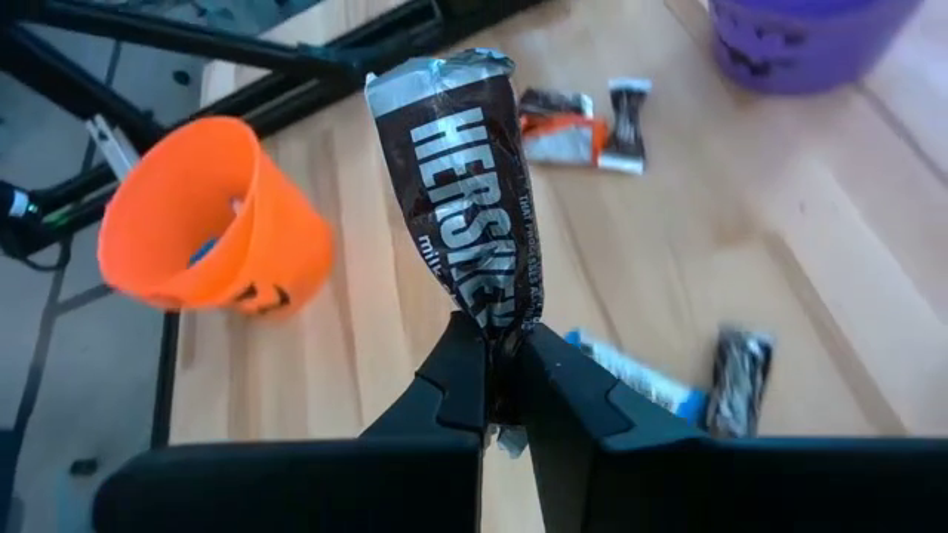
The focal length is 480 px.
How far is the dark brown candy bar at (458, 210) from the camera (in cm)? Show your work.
Actual size ≈ 5.0 cm
Opposite edges: (436, 59), (474, 317)
Size in the image = √((474 − 436)² + (317 − 59)²) = 261 px
Depth = focal length × actual size ÷ size in the image = 480 × 5.0 ÷ 261 = 9.2 cm
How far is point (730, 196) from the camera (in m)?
0.320
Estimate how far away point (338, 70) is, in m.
0.476
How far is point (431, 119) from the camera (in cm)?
9.0
